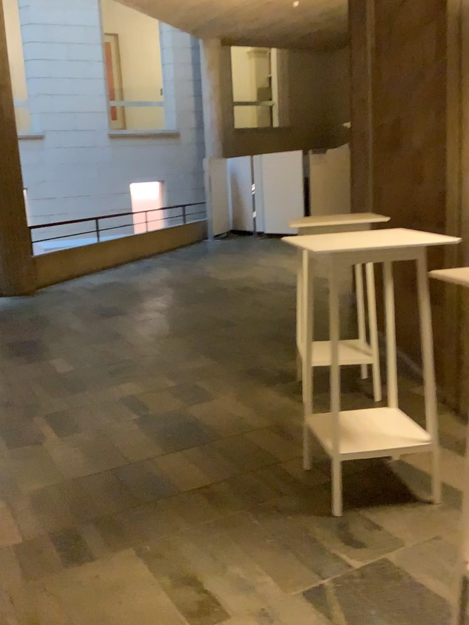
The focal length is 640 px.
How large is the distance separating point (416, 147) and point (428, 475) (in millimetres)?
2409

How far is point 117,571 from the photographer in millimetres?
2458

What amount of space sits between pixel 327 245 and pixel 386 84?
8.66 ft

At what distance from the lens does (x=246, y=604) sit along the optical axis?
7.32 feet

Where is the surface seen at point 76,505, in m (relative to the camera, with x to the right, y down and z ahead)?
(-0.74, 0.90, 2.97)

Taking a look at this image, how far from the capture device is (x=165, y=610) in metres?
2.23

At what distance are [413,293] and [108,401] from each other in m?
2.45

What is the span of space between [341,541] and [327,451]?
0.39m

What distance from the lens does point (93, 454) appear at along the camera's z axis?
11.5 feet

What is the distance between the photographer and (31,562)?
2.55 metres

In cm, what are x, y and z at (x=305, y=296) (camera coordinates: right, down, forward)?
(34, -8, 307)

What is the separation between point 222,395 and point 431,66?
251 centimetres

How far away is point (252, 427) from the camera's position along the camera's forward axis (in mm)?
3753

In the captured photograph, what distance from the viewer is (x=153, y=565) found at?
2483 mm

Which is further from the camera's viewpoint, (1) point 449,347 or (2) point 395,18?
(2) point 395,18

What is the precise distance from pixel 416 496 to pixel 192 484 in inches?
40.9

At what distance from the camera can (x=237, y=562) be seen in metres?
2.47

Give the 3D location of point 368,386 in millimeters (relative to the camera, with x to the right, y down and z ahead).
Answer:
(878, 482, 4219)

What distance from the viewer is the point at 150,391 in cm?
445
